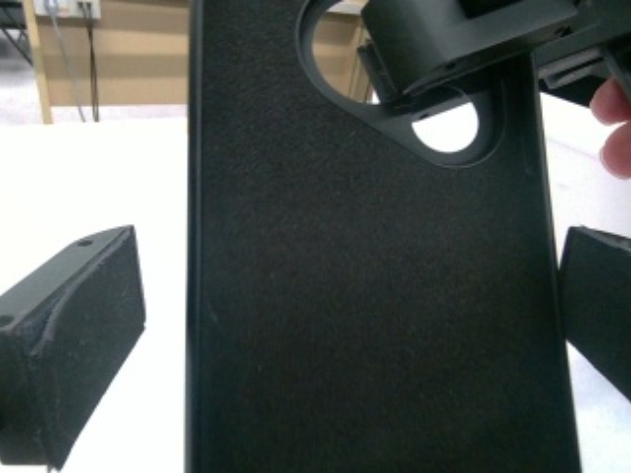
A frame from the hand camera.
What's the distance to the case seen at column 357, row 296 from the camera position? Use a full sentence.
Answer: The case seen at column 357, row 296 is at a depth of 91 millimetres.
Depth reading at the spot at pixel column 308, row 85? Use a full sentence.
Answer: From where the picture was taken, the spot at pixel column 308, row 85 is about 93 millimetres away.
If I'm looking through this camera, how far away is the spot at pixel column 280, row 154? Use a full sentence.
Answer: The spot at pixel column 280, row 154 is at a depth of 90 millimetres.
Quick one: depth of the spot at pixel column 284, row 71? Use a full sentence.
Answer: The spot at pixel column 284, row 71 has a depth from the camera of 91 millimetres.
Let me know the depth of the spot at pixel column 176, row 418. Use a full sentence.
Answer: Measured from the camera, the spot at pixel column 176, row 418 is 169 millimetres away.
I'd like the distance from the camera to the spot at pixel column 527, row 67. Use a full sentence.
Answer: The spot at pixel column 527, row 67 has a depth from the camera of 100 millimetres.
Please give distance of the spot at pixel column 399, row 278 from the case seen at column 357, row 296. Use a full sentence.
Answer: The case seen at column 357, row 296 lies at a distance from the spot at pixel column 399, row 278 of about 10 millimetres.
